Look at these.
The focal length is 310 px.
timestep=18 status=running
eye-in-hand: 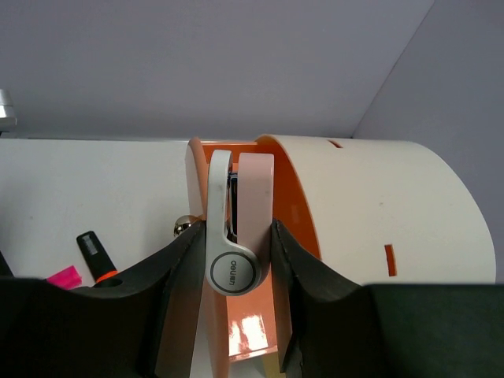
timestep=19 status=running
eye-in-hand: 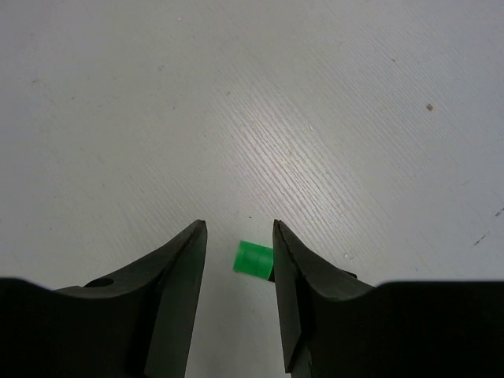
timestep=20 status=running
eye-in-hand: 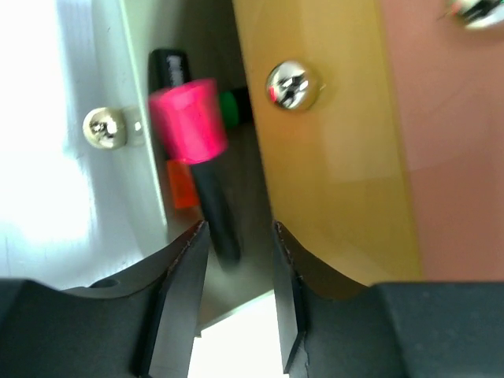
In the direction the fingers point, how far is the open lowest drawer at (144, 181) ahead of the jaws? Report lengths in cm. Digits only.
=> 1.9
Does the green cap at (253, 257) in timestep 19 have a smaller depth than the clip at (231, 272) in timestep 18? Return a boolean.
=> False
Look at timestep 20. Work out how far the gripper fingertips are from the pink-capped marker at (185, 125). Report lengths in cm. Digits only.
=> 5.4
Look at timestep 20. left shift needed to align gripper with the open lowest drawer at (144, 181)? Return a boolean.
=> True
